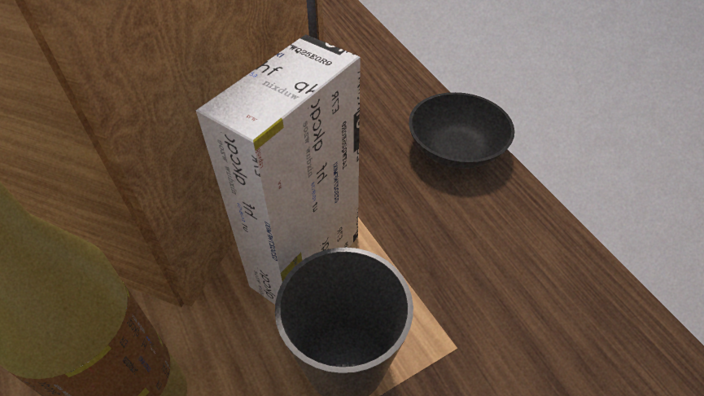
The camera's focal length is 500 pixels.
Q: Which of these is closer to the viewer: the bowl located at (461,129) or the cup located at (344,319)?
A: cup
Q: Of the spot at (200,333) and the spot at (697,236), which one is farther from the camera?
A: spot at (697,236)
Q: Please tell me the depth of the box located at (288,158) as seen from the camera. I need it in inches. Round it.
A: 10
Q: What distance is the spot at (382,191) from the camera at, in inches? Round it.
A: 17
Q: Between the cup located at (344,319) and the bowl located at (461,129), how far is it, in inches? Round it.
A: 9
